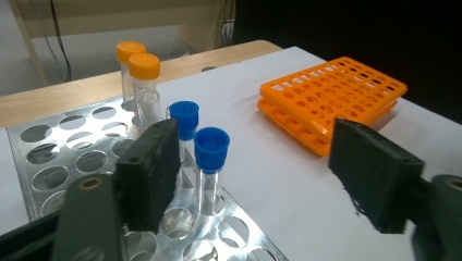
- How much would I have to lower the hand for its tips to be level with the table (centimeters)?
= 13.4
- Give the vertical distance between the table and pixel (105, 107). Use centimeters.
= 7.5
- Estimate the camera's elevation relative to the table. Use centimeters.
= 20.7
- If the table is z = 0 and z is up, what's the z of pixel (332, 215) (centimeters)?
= 0.0
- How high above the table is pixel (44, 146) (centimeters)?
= 7.4
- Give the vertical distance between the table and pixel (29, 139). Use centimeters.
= 7.4
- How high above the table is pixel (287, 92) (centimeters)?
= 4.7
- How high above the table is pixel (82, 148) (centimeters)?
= 7.5
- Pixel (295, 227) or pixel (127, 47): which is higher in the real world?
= pixel (127, 47)
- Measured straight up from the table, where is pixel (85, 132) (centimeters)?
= 7.5
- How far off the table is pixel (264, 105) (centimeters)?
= 2.0
